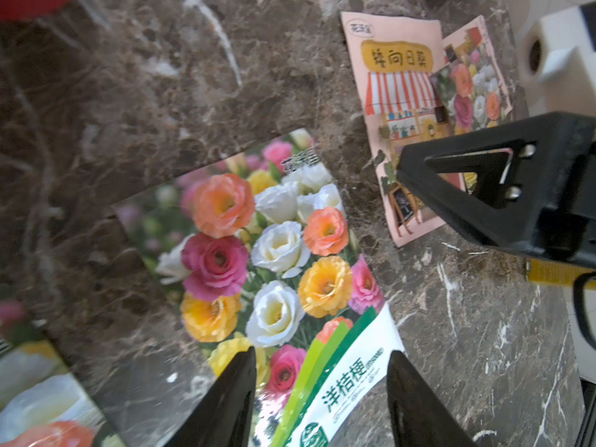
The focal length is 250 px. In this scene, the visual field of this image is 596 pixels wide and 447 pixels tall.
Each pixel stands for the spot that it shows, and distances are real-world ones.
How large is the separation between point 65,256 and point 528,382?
45.9 cm

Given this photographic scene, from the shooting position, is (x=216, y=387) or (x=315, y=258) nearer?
(x=216, y=387)

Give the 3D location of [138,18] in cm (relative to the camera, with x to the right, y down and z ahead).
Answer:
(-7.6, -9.2, 12.7)

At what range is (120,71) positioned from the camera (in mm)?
122

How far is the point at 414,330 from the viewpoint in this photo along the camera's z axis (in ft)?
0.66

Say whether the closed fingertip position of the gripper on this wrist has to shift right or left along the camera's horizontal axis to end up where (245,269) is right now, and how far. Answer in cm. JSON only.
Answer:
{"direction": "left", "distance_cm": 3.6}

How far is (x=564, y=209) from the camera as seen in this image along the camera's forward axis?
0.11 m

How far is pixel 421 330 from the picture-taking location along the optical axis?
0.20 metres

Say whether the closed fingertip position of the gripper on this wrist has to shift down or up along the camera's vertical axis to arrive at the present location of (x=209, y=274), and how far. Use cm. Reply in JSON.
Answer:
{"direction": "up", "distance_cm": 2.6}

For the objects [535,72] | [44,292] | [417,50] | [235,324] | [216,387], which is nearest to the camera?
[216,387]

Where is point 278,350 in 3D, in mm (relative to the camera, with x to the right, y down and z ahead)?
(-11, 68, 145)

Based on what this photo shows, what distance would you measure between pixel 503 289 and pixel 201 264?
0.33 m

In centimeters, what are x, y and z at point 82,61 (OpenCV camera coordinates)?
(-9.3, -6.6, 11.6)

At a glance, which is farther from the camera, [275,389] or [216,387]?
[275,389]

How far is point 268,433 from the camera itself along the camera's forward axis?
13.9 centimetres

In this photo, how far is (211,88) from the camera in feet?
0.46

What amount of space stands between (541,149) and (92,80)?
214 mm

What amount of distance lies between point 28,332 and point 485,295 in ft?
1.13

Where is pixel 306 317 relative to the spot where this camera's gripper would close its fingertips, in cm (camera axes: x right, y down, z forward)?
(-0.2, 0.4, 6.0)

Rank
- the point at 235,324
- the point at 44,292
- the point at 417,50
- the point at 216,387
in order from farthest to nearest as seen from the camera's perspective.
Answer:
the point at 417,50
the point at 235,324
the point at 44,292
the point at 216,387

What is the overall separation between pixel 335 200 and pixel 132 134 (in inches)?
4.46

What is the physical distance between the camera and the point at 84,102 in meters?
0.12

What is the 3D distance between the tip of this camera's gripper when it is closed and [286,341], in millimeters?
57

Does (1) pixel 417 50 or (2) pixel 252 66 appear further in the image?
(1) pixel 417 50

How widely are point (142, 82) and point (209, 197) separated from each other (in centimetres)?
5.9

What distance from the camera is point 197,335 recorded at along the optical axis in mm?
127

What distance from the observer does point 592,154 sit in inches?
4.38
